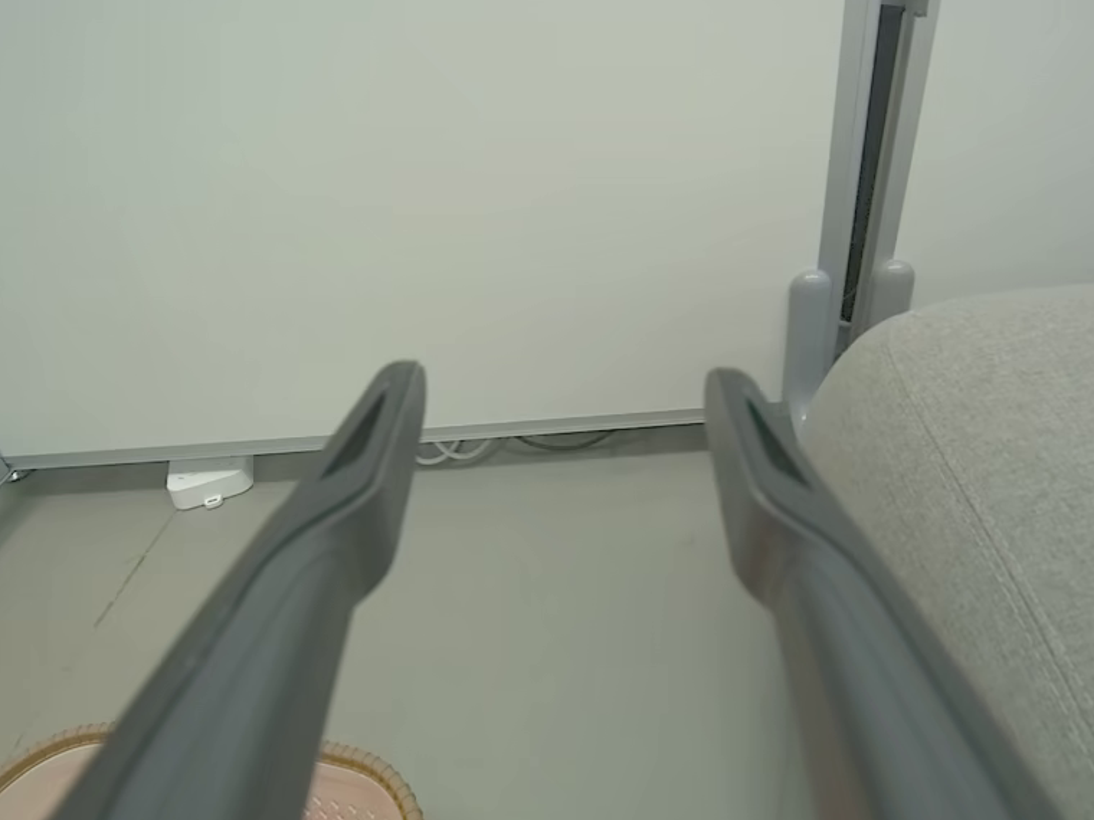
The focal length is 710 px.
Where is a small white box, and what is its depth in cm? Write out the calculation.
Location: (202, 479)
Endpoints: (167, 485), (252, 480)
Size in pixels = sqrt((252 - 167)**2 + (485 - 480)**2) = 85 px
True size ~ 9.5 cm
Depth = focal length * true size / size in pixels = 710 * 9.5 / 85 = 79.4 cm
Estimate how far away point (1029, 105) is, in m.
0.598
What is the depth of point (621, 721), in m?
0.571
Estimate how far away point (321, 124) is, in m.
0.606
